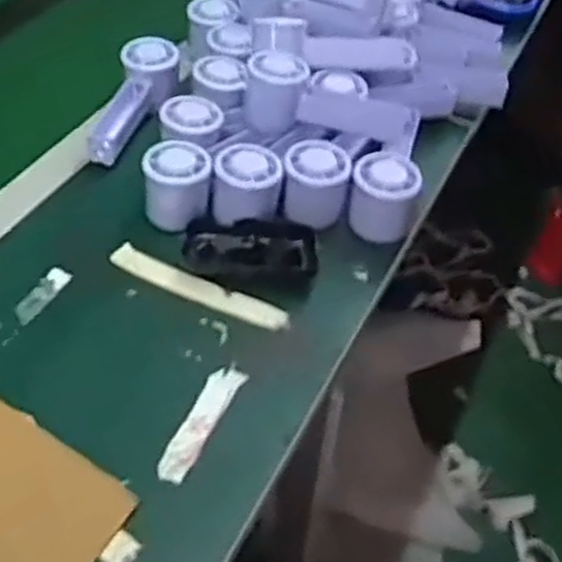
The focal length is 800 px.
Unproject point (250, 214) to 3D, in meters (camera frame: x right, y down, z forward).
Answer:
(-0.026, -0.057, 0.667)

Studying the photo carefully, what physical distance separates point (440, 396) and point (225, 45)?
867 mm

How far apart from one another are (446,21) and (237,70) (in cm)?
29.3

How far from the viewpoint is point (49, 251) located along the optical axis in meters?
0.651

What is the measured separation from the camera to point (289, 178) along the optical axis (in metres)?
0.667

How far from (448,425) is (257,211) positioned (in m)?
0.929

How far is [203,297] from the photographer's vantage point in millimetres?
634

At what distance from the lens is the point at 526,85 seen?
1.618 m

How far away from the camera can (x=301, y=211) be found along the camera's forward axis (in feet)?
2.272

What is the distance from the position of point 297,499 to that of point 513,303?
917 mm

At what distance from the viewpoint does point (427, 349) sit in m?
1.254

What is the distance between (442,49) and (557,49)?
83.2cm

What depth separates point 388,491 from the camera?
4.240 feet

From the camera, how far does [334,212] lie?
685mm

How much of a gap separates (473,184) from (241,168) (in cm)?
117.9

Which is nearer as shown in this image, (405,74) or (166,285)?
(166,285)

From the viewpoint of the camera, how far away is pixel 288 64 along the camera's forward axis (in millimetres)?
707

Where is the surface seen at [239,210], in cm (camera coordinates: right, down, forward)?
(-3.5, -6.1, 66.8)

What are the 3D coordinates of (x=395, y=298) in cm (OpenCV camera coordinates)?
(18.0, 2.2, 129.4)

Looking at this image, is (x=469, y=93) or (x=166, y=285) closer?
(x=166, y=285)
